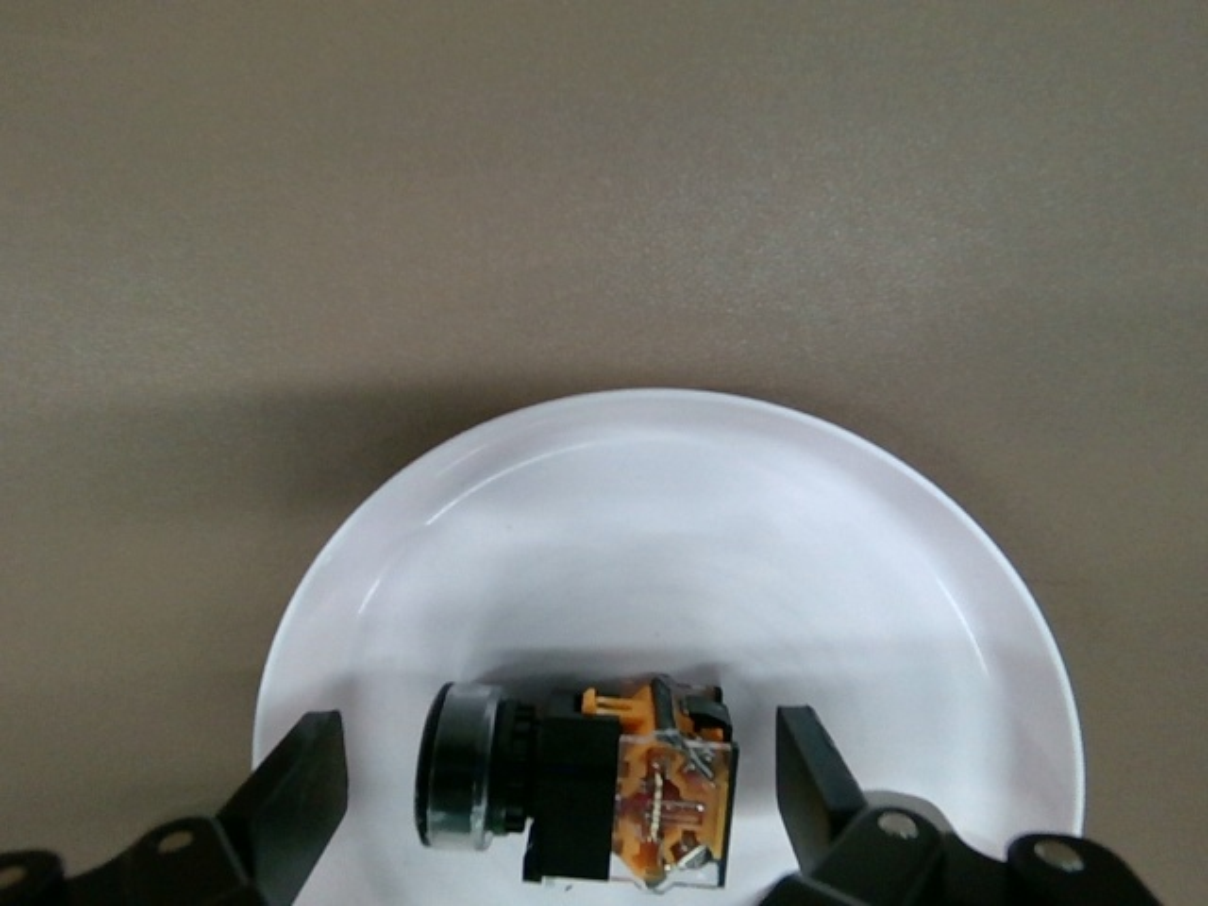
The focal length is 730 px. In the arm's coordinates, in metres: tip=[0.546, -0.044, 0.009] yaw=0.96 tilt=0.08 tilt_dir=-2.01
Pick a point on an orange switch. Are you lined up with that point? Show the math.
Orange switch: pixel (587, 784)
Where the gripper would land: (560, 721)
Gap right in the image ~ 0.007 m
Gap up in the image ~ -0.007 m
Image right, in the arm's axes = (cos(yaw), sin(yaw)) = (cos(0.96), sin(0.96)) = (0.574, 0.819)
Image up, in the arm's axes = (-sin(yaw), cos(yaw)) = (-0.819, 0.574)
Move = gap right * image right + gap up * image up = 0.007 * (0.574, 0.819) + (-0.007) * (-0.819, 0.574) = (0.010, 0.002) m
Target = tip + move = (0.546, -0.044) + (0.010, 0.002) = (0.556, -0.042) m
Length of the move = sqrt(0.010**2 + 0.002**2) = 0.010 m
Lined up (within 0.02 m)? 0.010 < 0.02, so yes
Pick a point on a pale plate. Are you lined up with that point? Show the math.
Pale plate: pixel (754, 548)
Where the gripper would land: (560, 721)
Gap right in the image ~ 0.045 m
Gap up in the image ~ 0.037 m
Image right, in the arm's axes = (cos(yaw), sin(yaw)) = (cos(0.96), sin(0.96)) = (0.574, 0.819)
Image up, in the arm's axes = (-sin(yaw), cos(yaw)) = (-0.819, 0.574)
Move = gap right * image right + gap up * image up = 0.045 * (0.574, 0.819) + 0.037 * (-0.819, 0.574) = (-0.004, 0.058) m
Target = tip + move = (0.546, -0.044) + (-0.004, 0.058) = (0.542, 0.014) m
Length of the move = sqrt((-0.004)**2 + 0.058**2) = 0.058 m
Lined up (within 0.02 m)? 0.058 >= 0.02, so no
